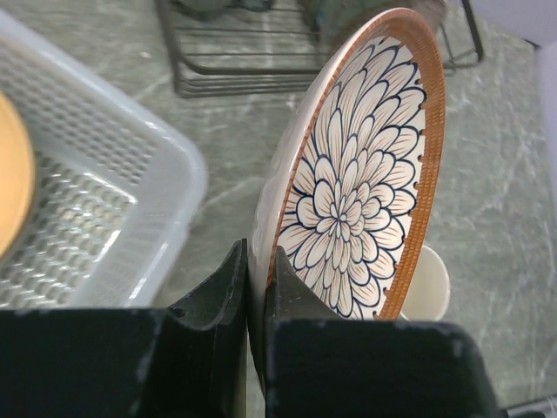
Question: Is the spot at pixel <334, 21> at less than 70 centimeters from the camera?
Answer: yes

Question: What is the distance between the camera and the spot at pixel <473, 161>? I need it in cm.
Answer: roughly 58.2 centimeters

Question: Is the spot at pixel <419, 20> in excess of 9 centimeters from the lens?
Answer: yes

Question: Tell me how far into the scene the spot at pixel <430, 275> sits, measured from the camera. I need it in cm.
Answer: roughly 37.7 centimeters

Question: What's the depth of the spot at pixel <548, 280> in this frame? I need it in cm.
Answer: roughly 62.7 centimeters

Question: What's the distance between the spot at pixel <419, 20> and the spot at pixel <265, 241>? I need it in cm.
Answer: roughly 13.3 centimeters

